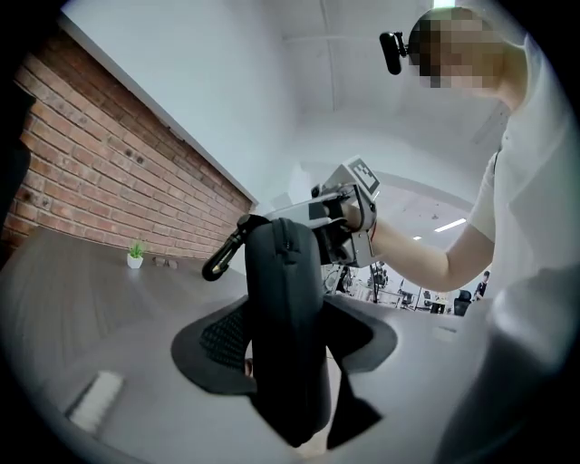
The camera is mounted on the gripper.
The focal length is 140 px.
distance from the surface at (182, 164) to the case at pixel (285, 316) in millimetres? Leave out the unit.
954
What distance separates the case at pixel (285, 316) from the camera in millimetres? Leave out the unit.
85
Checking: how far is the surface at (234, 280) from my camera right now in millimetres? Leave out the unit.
796
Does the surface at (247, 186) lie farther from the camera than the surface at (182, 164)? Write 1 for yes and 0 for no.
1
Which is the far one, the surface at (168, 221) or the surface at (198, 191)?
surface at (198, 191)
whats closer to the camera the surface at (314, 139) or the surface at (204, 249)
surface at (204, 249)
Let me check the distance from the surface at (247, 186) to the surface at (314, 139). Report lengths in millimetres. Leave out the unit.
1168
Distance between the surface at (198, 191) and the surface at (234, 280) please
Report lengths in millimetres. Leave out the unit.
639
